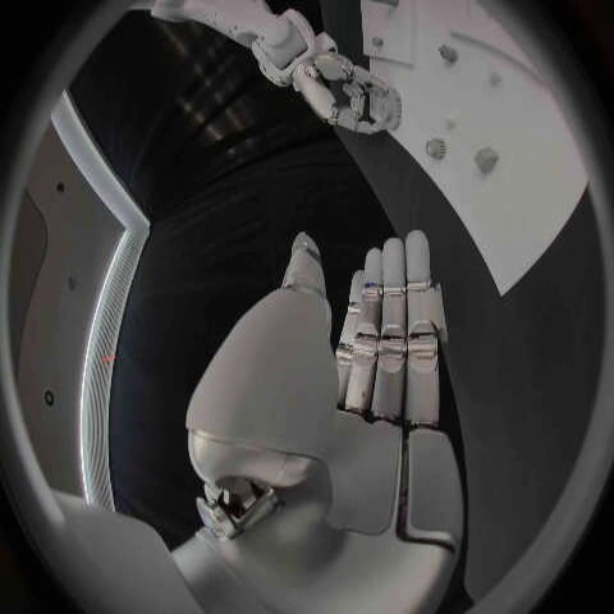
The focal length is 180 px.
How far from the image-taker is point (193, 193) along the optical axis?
42.02 inches

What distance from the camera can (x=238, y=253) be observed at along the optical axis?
77.4 cm

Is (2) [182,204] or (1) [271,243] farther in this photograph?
(2) [182,204]

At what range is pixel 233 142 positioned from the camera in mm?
939

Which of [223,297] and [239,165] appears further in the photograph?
[239,165]

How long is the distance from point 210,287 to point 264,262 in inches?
10.64

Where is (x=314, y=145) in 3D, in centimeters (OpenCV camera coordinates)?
(2.6, -95.9, 108.8)

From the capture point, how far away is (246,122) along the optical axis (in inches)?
34.20

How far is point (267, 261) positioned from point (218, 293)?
250 mm

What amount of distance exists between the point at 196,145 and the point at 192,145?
3.6cm

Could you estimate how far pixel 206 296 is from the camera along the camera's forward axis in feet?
2.323

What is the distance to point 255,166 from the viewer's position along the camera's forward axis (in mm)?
1073

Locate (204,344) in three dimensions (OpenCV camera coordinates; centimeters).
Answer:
(-43.4, 12.5, 62.8)

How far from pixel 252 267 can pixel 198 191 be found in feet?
2.945

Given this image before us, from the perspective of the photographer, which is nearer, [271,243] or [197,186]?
[271,243]

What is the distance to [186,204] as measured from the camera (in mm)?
1031

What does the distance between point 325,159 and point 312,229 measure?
0.529m

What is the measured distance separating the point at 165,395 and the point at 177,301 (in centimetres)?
37.0

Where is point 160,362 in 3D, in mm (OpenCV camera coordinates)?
(-696, 209, 615)

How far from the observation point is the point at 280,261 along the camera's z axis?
2.394 ft

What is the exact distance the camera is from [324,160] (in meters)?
0.975
